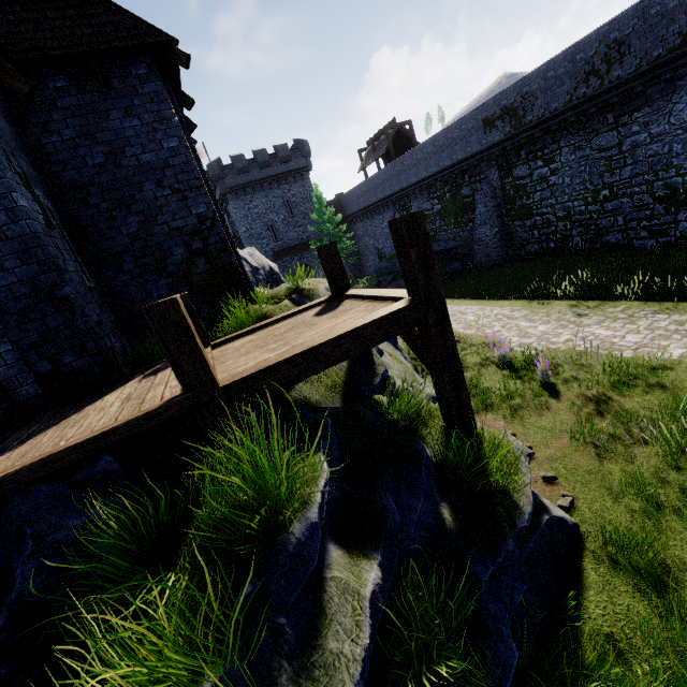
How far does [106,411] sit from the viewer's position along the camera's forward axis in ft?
13.2

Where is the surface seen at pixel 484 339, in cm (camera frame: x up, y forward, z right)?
(14, 1268, 521)

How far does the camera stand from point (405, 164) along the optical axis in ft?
101

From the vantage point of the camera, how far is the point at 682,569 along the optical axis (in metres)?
4.22

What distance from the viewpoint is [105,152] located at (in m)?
7.48

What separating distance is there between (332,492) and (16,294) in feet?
17.3

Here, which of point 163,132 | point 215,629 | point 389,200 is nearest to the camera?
point 215,629

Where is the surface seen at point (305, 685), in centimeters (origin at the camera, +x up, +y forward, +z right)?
(-206, 207, -23)

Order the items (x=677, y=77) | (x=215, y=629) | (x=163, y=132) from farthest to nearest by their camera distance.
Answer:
1. (x=677, y=77)
2. (x=163, y=132)
3. (x=215, y=629)

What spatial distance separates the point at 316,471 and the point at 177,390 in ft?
6.68

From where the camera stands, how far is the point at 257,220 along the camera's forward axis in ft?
129

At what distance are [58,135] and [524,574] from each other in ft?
36.3

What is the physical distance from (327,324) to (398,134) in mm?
35867

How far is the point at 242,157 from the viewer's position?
3681 centimetres

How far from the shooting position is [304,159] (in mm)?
39812

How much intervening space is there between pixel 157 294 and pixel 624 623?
9815 mm

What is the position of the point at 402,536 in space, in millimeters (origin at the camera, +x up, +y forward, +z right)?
(-1969, 3510, 598)

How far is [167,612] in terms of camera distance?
2.38m

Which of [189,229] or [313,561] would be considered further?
[189,229]

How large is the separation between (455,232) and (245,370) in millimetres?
29235

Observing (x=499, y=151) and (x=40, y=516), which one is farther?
(x=499, y=151)

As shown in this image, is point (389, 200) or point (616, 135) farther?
point (389, 200)

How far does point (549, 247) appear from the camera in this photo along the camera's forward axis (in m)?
22.4
